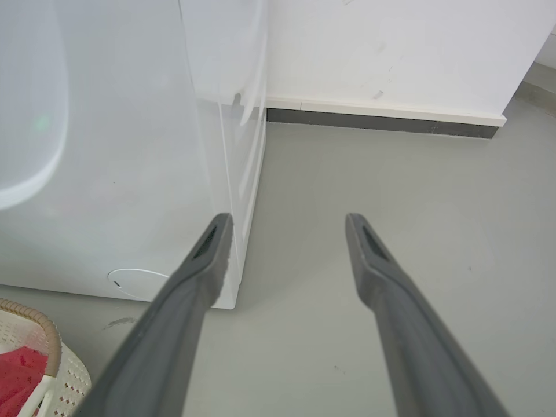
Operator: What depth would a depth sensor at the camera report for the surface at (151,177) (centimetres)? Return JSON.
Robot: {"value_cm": 24.5}
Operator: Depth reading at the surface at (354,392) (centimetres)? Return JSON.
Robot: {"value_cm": 39.8}
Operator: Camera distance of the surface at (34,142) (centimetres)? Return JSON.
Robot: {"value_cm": 24.9}
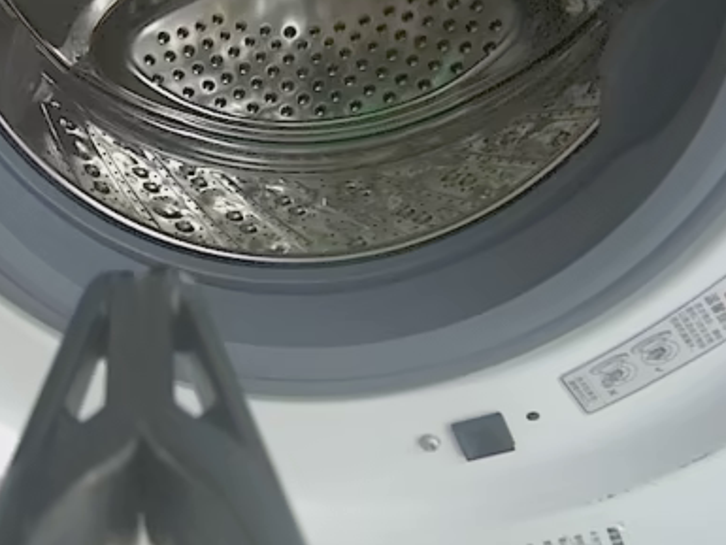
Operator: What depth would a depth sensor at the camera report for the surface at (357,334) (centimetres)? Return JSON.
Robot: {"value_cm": 40.7}
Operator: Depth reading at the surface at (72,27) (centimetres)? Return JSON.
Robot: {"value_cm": 70.7}
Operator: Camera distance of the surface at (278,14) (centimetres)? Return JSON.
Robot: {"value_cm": 72.7}
